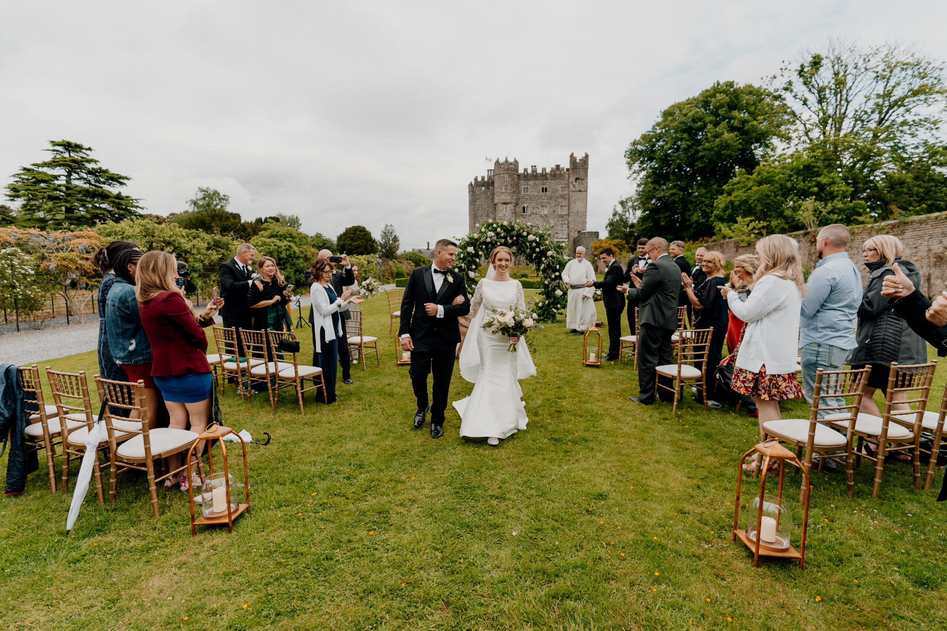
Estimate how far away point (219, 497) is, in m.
3.35
